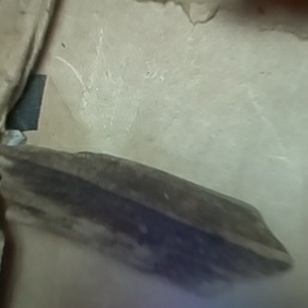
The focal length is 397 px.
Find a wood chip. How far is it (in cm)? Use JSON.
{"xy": [138, 216], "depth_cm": 9.3}
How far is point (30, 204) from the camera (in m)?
0.098
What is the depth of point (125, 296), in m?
0.101
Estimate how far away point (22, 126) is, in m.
0.096
